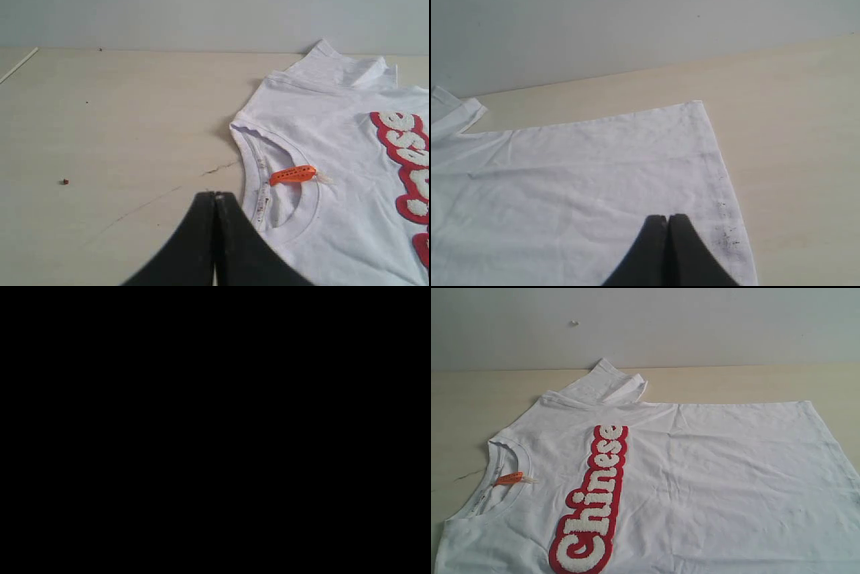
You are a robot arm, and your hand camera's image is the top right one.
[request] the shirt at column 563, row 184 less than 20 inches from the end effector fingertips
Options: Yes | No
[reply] Yes
